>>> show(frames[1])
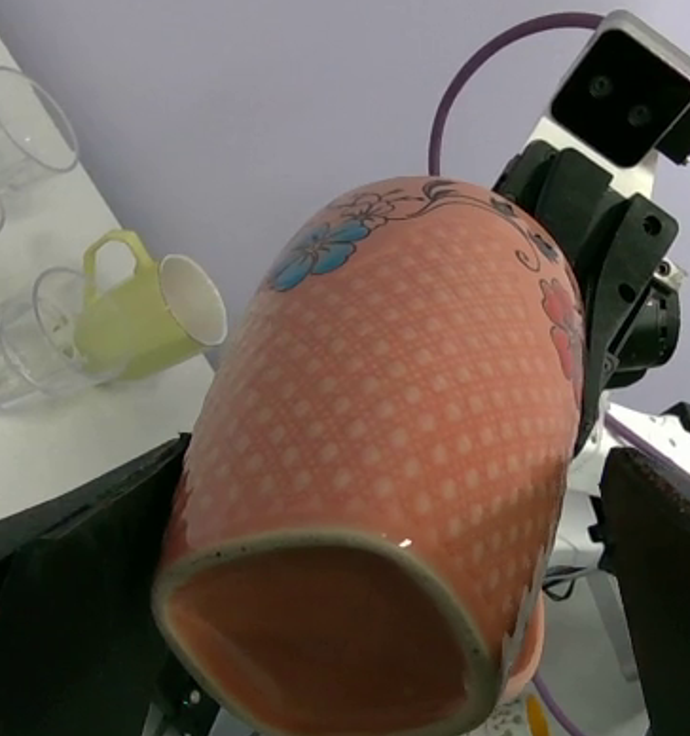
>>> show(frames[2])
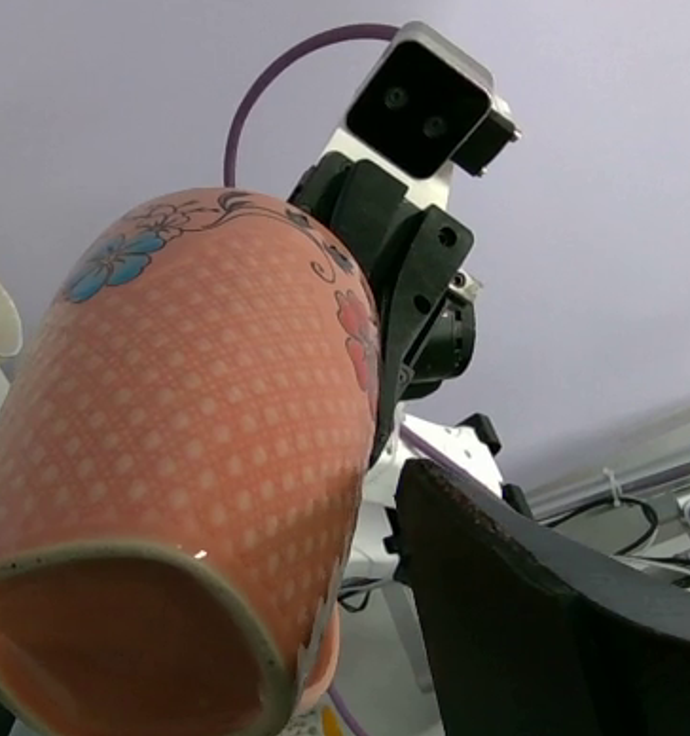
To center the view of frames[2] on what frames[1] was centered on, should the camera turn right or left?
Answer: Left
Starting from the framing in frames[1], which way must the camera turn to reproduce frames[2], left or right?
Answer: Right
